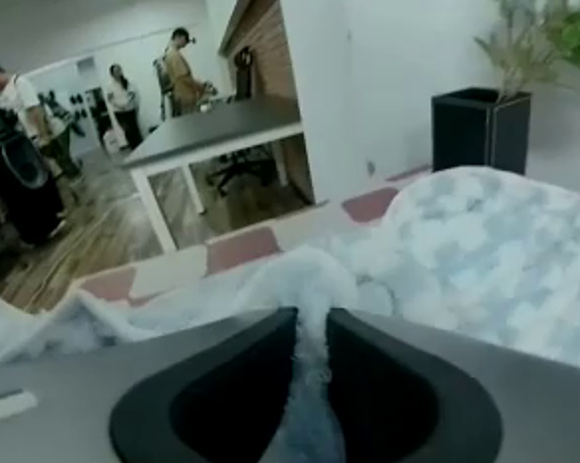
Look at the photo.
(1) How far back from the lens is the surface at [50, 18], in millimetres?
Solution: 3388 mm
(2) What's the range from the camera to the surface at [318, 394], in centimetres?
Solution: 11.8 cm
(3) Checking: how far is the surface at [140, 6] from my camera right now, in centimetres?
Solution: 365.8 cm
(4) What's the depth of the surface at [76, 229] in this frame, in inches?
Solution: 102.4 in
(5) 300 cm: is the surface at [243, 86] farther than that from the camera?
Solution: No
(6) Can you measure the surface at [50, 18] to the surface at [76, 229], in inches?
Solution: 153.9 in
